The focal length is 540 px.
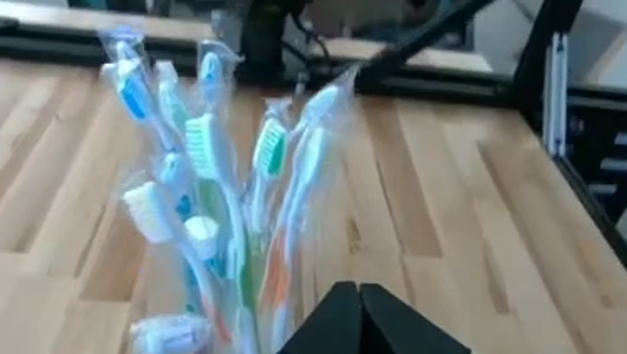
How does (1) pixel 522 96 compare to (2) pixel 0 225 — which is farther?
(1) pixel 522 96

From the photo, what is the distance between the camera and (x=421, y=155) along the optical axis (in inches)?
24.90

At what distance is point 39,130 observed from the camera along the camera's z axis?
571mm

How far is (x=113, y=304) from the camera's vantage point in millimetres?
400

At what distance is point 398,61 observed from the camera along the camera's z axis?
28.15 inches

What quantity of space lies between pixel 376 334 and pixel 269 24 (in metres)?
0.634

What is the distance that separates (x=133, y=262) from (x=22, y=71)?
367 millimetres

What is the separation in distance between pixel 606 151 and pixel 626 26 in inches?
126.66

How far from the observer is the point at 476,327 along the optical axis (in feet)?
1.404

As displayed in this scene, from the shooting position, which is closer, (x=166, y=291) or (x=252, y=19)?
(x=166, y=291)

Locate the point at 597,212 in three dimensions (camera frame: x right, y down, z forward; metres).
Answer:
(0.308, 0.038, 0.587)

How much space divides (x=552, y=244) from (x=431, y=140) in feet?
0.644

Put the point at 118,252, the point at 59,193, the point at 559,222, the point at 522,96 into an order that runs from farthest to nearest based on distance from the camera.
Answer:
the point at 522,96
the point at 559,222
the point at 59,193
the point at 118,252

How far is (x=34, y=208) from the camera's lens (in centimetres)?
47.3

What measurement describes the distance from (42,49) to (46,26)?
6.8 cm

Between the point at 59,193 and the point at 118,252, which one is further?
the point at 59,193

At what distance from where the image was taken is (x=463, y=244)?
1.679 feet

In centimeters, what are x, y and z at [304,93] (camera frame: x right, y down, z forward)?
(-1.2, -10.6, 70.9)

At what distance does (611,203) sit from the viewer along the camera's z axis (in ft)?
2.755

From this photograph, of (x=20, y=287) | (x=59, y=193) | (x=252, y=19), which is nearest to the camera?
(x=20, y=287)

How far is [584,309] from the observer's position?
0.463 metres

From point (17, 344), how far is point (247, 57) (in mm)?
454

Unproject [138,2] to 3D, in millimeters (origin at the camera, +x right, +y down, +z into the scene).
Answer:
(-673, -666, 2133)
